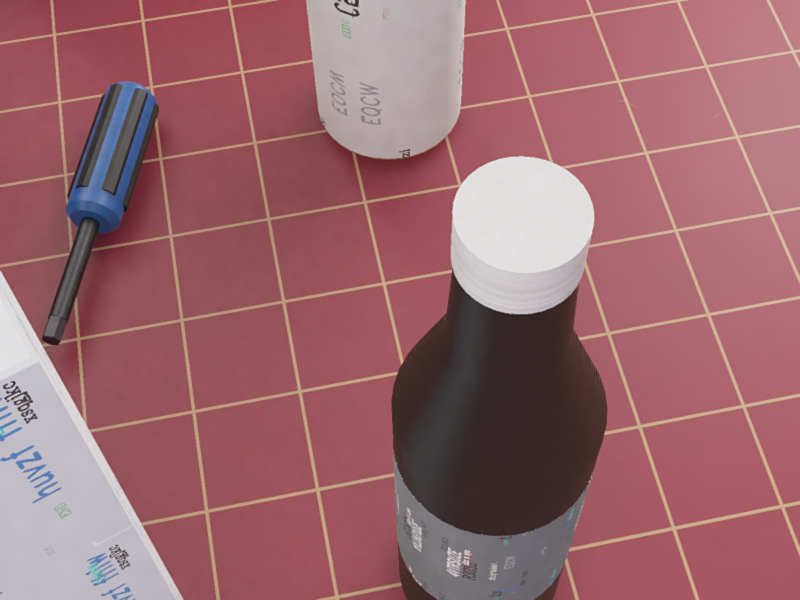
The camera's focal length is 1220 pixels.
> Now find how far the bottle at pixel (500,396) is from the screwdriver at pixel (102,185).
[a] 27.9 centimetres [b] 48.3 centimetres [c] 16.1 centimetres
a
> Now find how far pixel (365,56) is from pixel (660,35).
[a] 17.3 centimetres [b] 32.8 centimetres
a
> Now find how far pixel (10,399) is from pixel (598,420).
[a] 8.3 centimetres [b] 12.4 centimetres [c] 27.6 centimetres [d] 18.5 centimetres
d
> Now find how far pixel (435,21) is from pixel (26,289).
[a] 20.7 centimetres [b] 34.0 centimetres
a
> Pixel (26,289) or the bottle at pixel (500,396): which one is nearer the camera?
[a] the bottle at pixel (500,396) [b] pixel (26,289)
a
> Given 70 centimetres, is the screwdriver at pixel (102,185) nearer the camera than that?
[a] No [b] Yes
b
